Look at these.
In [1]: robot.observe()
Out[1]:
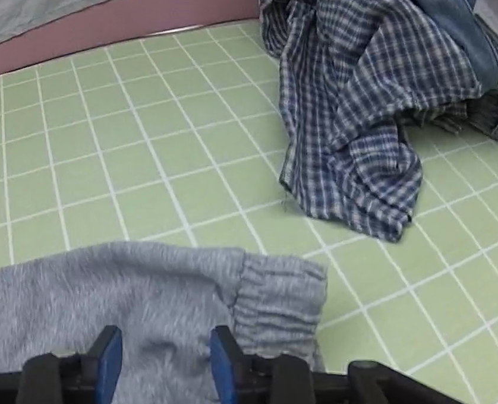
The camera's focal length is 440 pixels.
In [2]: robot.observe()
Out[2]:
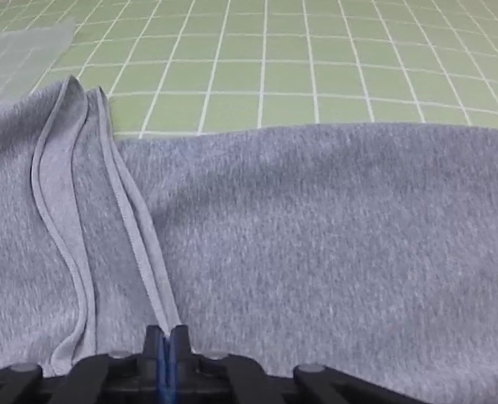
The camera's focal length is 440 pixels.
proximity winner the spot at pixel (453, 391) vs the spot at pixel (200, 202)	the spot at pixel (453, 391)
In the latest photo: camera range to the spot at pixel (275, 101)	31.1 centimetres
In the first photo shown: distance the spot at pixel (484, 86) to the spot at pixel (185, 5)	33.1 centimetres
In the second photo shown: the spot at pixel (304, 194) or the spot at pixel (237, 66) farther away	the spot at pixel (237, 66)
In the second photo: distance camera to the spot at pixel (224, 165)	23.7 centimetres
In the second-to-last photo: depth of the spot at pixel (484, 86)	33.5 centimetres
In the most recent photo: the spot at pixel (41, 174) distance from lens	23.7 centimetres
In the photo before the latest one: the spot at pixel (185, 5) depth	47.7 centimetres
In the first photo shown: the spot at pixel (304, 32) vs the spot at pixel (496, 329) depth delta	16.1 centimetres
